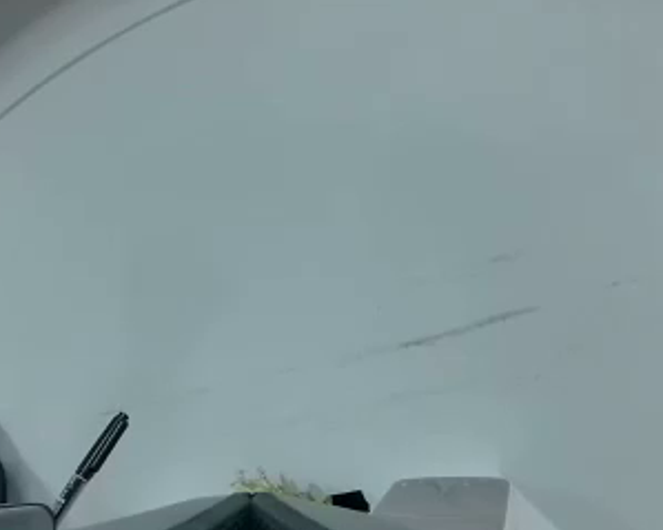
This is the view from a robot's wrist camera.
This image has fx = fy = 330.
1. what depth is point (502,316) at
0.676 m
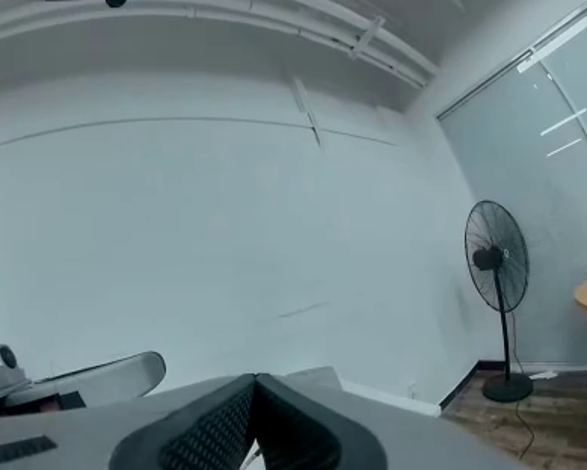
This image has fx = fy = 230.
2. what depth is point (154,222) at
0.848 m
